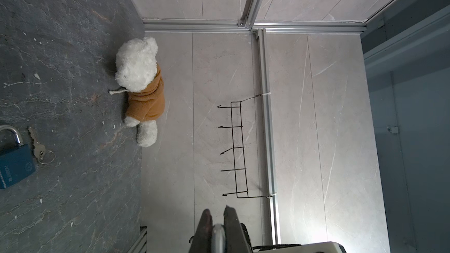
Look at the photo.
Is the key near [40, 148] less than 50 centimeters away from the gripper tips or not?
yes
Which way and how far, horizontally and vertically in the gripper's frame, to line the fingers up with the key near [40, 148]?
left: 24.6 centimeters, down: 5.1 centimeters
